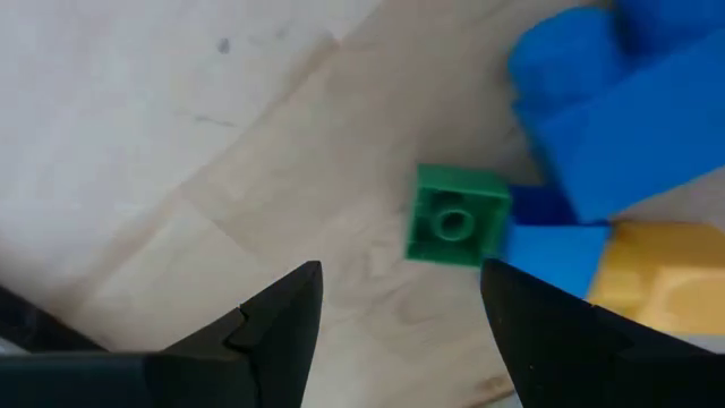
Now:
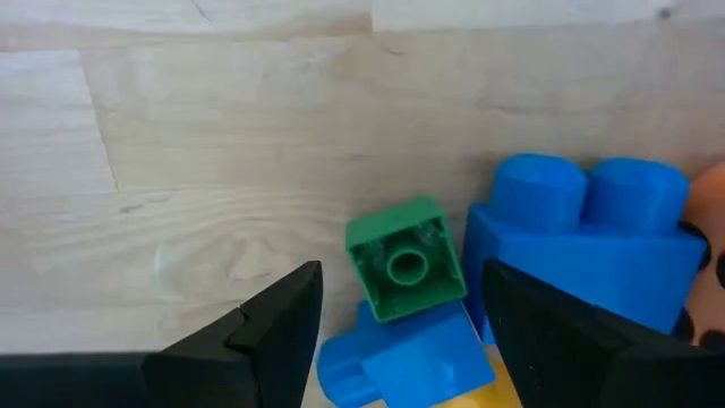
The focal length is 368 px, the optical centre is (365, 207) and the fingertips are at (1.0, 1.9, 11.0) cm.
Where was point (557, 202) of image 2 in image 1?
[591, 57]
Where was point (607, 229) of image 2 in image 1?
[663, 47]
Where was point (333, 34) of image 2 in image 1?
[314, 69]
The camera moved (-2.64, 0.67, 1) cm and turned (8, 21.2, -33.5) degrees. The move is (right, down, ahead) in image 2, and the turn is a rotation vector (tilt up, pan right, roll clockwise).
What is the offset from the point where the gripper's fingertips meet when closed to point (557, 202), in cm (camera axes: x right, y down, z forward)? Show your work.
Match in image 1: (591, 57)
Lens distortion: small
Corrected for the turn = (591, 57) rotated by (-8, -21.2, 33.5) degrees = (458, 217)
Disparity in x = 458 - 557 = -99 px
Pixels from centre = 458 - 365 = 93 px
Depth = (focal length * move right - pixels from centre * move ahead) / disparity = (368 * (-2.64) - 93 * 1) / (-99) = (-971.52 - 93) / (-99) = -1064.52 / (-99) = 10.8 cm
Right of the camera = (x - centre x) * depth / focal length = (557 - 365) * 10.8 / 368 = 5.6 cm
Down from the camera = (y - centre y) * depth / focal length = (202 - 207) * 10.8 / 368 = -0.1 cm
From the fingertips = (right, down, depth) - fingertips = (5.6, -0.1, 10.8) - (1.0, 1.9, 11.0) = (4.6, -2.0, -0.2) cm
Is that point where the fingertips would close? no
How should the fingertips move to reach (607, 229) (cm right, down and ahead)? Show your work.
Match in image 1: (663, 47)
Lens distortion: small
Corrected for the turn = (663, 47) rotated by (-8, -21.2, 33.5) degrees = (501, 242)
Disparity in x = 501 - 607 = -106 px
Pixels from centre = 501 - 365 = 136 px
Depth = (focal length * move right - pixels from centre * move ahead) / disparity = (368 * (-2.64) - 136 * 1) / (-106) = (-971.52 - 136) / (-106) = -1107.52 / (-106) = 10.4 cm
Right of the camera = (x - centre x) * depth / focal length = (607 - 365) * 10.4 / 368 = 6.8 cm
Down from the camera = (y - centre y) * depth / focal length = (229 - 207) * 10.4 / 368 = 0.6 cm
From the fingertips = (right, down, depth) - fingertips = (6.8, 0.6, 10.4) - (1.0, 1.9, 11.0) = (5.8, -1.3, -0.6) cm
Is that point where the fingertips would close? no
